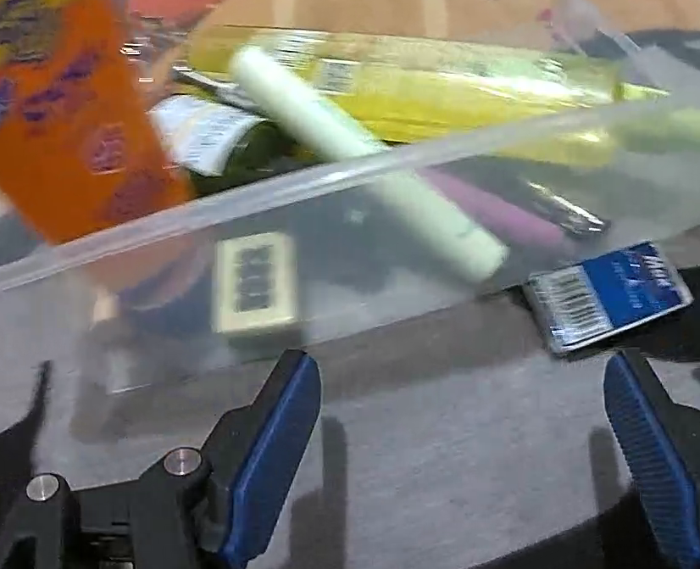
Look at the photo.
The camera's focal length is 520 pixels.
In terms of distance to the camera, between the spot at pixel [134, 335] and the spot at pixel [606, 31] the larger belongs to the spot at pixel [606, 31].
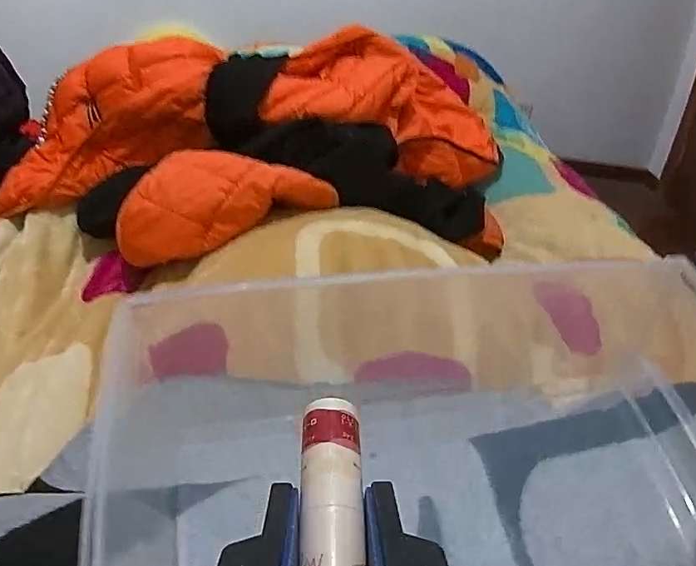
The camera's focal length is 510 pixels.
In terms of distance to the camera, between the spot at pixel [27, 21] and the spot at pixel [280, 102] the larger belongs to the spot at pixel [27, 21].
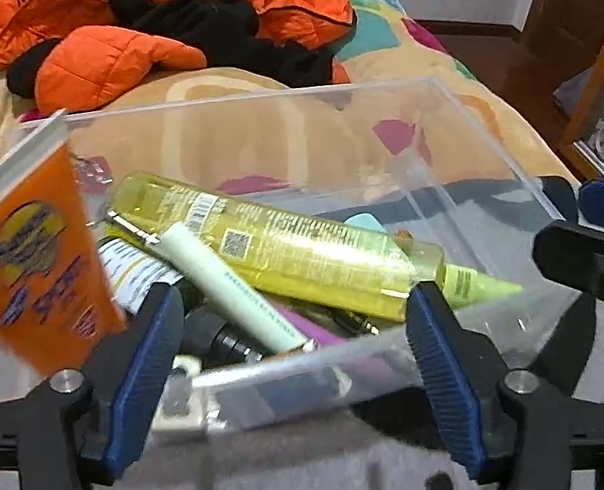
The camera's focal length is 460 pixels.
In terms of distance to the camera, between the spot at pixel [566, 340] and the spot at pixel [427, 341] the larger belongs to the spot at pixel [566, 340].
